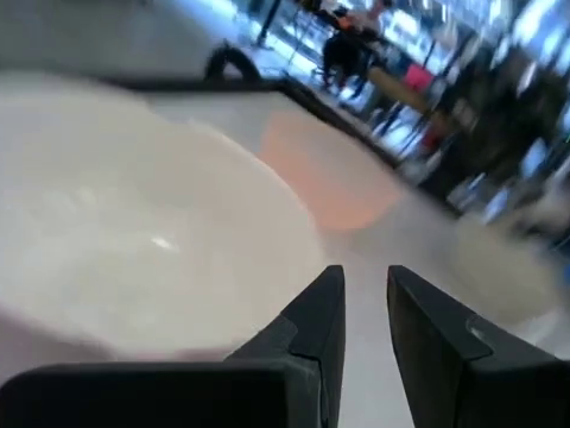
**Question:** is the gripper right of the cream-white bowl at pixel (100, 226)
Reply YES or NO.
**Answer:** YES

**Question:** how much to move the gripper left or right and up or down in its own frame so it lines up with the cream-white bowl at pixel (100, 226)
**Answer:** left by 0.142 m; down by 0.024 m

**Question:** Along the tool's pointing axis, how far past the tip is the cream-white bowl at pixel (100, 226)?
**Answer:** 0.106 m

